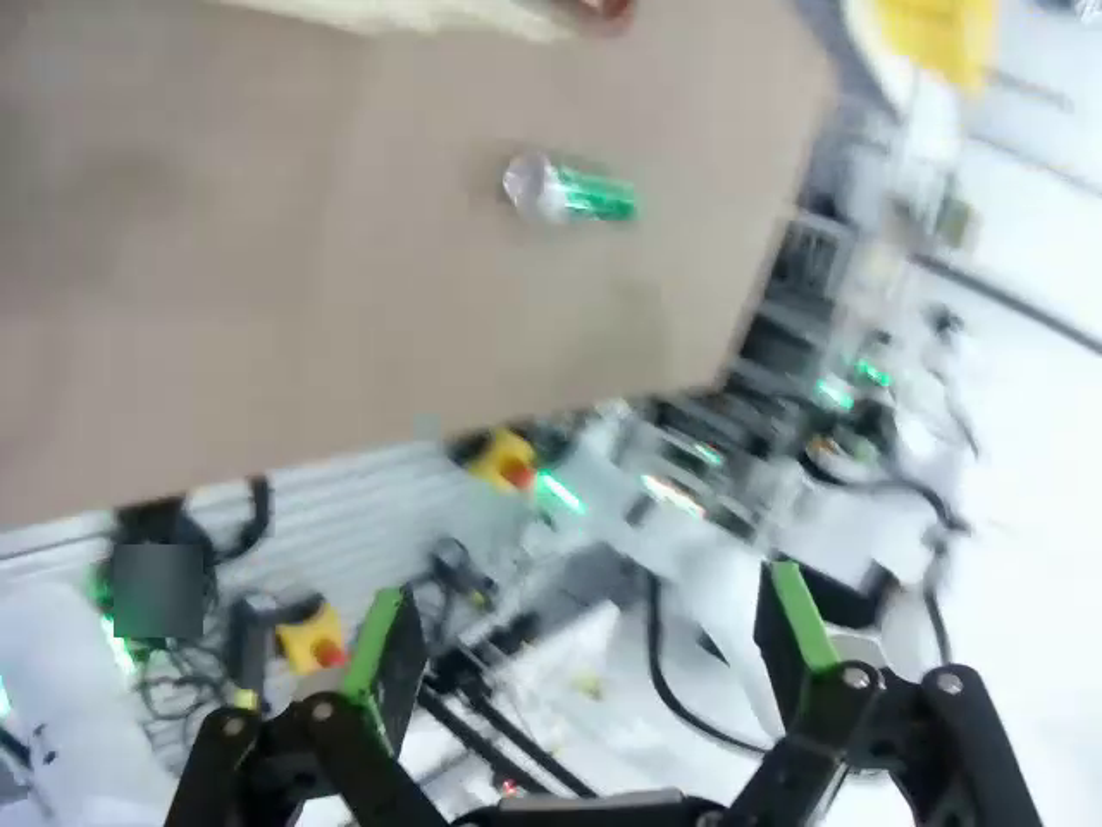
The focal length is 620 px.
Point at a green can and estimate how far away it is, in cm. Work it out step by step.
Pixel: (569, 192)
Edges: (559, 223), (578, 169)
Size in the image = √((578 − 559)² + (223 − 169)²) = 57 px
Actual size ≈ 4.8 cm
Depth = focal length × actual size / size in the image = 620 × 4.8 / 57 = 52.2 cm
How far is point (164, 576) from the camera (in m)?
0.515
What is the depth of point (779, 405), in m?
2.620
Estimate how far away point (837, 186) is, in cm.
323.1
